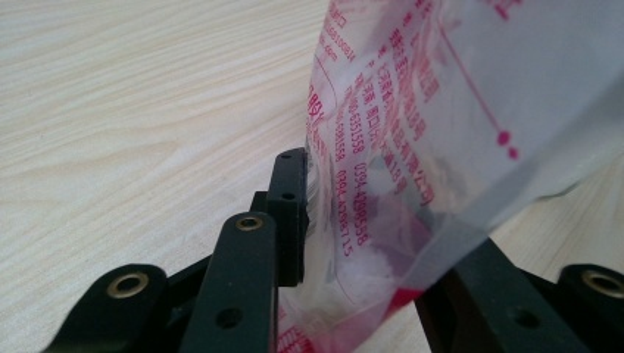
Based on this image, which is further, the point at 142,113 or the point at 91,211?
the point at 142,113

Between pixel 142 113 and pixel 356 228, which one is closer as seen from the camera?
pixel 356 228

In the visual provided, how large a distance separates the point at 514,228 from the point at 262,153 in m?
0.13

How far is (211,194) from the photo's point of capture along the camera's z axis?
0.485 ft

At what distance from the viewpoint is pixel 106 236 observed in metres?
0.13

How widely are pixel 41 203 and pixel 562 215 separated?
0.25 m

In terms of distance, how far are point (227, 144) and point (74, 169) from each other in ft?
0.23

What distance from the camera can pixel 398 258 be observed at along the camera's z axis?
6.6cm

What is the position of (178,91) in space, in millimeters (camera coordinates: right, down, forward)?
(-78, -50, 187)

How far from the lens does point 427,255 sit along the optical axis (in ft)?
0.20

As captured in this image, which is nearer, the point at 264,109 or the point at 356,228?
the point at 356,228

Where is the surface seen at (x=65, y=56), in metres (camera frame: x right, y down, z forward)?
(-0.150, -0.073, 0.193)

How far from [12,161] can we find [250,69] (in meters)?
0.13

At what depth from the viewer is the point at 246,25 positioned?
0.790 ft

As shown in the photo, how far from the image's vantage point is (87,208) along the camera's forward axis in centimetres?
13.6

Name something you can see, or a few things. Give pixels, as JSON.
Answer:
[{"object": "bag", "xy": [411, 147]}]

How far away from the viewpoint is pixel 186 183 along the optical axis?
150 mm

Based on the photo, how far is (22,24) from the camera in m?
0.21
